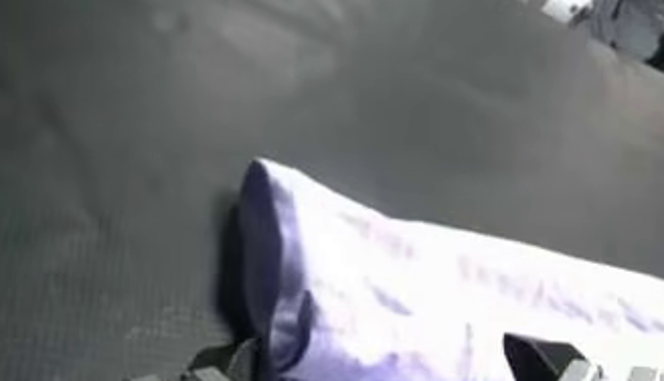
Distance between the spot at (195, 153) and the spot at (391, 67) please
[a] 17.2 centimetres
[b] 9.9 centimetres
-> [a]
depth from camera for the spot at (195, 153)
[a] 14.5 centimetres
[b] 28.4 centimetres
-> [b]
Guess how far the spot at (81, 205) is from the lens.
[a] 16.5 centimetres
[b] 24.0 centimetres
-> [b]
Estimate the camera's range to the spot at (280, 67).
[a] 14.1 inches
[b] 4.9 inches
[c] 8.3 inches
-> [a]
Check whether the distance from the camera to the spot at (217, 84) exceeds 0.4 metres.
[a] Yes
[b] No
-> [b]
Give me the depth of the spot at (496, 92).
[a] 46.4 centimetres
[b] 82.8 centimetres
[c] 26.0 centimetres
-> [a]
